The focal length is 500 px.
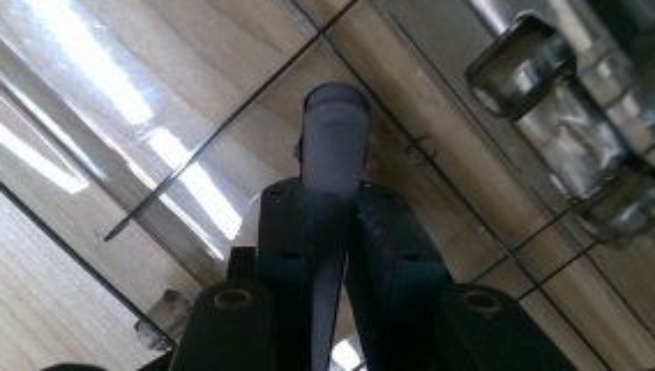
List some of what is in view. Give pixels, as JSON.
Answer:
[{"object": "thin grey see-through stick", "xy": [328, 215]}]

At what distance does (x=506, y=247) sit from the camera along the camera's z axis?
0.134 metres

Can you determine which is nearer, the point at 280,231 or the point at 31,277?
the point at 280,231

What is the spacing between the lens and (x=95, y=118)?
0.120 m

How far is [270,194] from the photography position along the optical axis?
3.60 inches

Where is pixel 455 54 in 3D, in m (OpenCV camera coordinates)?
(0.030, -0.031, 0.123)

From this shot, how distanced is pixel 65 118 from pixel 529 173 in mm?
117

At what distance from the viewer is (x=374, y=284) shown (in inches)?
3.18

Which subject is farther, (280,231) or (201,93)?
(201,93)

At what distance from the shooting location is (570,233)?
0.442 feet

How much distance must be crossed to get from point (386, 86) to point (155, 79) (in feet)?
0.183

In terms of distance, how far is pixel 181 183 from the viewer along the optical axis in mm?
125

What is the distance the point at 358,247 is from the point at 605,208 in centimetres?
3.8

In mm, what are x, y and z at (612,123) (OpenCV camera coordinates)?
(38, -8, 71)

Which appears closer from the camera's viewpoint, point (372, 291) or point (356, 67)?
point (372, 291)

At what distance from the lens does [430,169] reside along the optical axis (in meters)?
0.128

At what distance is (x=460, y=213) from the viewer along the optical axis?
132 mm
